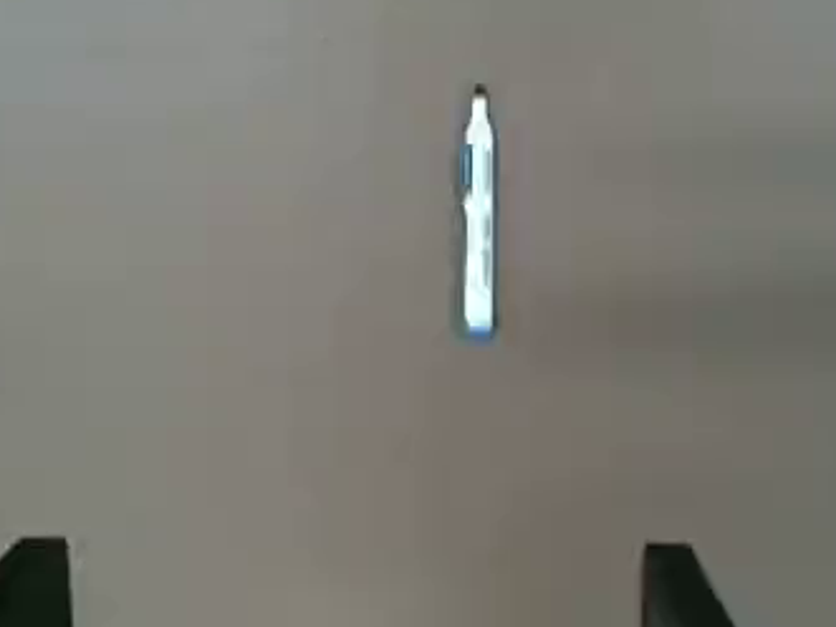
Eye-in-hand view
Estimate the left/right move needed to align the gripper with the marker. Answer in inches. Right: 1.4 in.
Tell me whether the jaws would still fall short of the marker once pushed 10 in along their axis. Yep.
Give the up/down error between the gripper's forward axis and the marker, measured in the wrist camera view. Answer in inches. Up: 0.3 in.
